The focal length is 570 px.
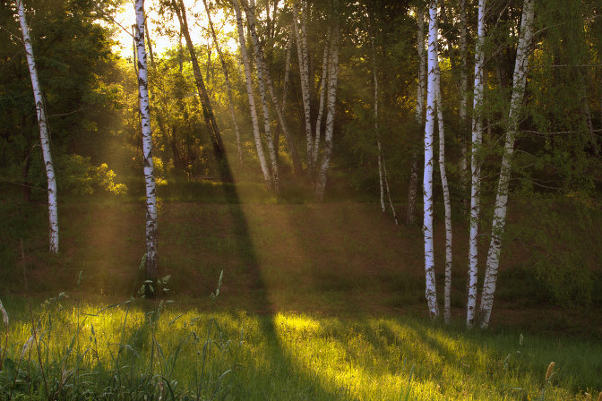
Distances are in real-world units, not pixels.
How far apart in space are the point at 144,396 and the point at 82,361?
0.91 m

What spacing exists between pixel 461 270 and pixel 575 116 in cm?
802

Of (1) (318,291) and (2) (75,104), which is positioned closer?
(1) (318,291)

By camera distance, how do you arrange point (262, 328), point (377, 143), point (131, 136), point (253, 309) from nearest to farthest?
1. point (262, 328)
2. point (253, 309)
3. point (377, 143)
4. point (131, 136)

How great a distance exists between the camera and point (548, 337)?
12.8 m

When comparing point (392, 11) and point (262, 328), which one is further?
point (392, 11)

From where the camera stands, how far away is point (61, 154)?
806 inches

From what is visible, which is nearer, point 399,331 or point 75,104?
point 399,331

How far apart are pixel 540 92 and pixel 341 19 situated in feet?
36.5

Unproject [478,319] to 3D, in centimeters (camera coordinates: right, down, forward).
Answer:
(416, 277, 1307)

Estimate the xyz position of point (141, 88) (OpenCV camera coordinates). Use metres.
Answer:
(-3.77, -2.73, 14.17)

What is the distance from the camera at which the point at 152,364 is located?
15.6 feet

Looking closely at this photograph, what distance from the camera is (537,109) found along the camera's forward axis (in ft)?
36.7

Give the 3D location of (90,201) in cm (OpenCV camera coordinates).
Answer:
(-752, -2, 2202)

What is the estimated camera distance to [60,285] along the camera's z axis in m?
16.6

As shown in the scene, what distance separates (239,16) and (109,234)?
31.7 feet

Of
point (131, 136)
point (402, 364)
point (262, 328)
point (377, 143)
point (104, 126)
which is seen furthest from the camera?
point (131, 136)

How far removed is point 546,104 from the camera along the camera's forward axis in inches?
451

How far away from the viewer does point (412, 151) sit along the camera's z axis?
19968 millimetres

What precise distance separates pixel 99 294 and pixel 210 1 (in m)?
13.9

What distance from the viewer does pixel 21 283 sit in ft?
54.8

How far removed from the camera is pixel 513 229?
11.6m

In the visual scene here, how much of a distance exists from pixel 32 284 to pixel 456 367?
12.6 m
